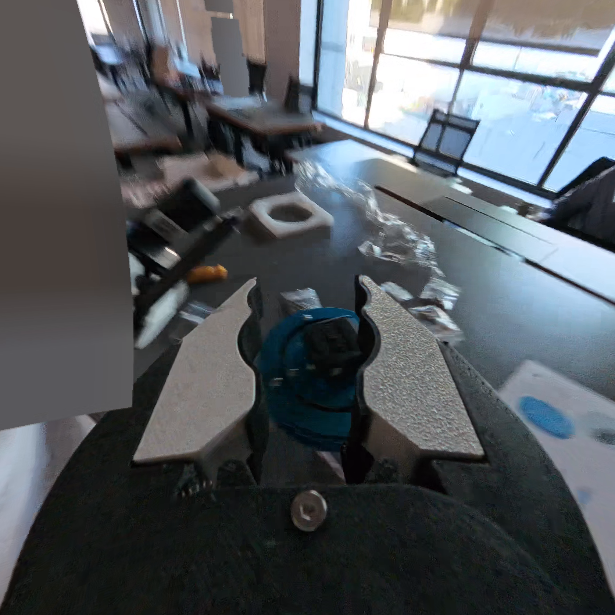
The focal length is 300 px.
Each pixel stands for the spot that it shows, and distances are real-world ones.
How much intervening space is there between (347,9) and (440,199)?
479.8 centimetres

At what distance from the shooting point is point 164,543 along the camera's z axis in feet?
0.15

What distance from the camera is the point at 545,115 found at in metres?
2.70

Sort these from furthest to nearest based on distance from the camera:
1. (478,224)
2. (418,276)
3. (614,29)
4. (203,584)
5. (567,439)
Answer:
1. (614,29)
2. (478,224)
3. (418,276)
4. (567,439)
5. (203,584)

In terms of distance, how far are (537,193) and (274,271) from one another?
141.66 inches

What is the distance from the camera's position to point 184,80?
11.804 ft

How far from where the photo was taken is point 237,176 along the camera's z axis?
1569mm

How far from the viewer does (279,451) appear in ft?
0.84

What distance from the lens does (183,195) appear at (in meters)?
0.31

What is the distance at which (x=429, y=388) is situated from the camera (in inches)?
3.02

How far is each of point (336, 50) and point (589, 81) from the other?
314.3 centimetres

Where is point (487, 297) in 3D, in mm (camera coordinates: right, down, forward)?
(259, -16, 419)

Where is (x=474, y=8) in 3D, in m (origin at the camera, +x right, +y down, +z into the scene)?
(1.611, -2.878, 2.770)

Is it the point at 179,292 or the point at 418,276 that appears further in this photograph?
the point at 418,276

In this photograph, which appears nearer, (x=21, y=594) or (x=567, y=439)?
(x=21, y=594)

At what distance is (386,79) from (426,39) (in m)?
0.62

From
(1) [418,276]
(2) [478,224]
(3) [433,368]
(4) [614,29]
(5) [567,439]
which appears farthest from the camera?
(4) [614,29]

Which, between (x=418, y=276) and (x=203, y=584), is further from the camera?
(x=418, y=276)

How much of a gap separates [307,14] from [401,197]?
5.09 meters

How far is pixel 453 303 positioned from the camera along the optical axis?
1.329 ft

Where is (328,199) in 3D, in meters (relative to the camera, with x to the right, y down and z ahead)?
(0.045, -0.228, 0.619)

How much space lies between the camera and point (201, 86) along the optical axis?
3.44 metres

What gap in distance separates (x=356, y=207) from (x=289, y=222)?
15.3cm
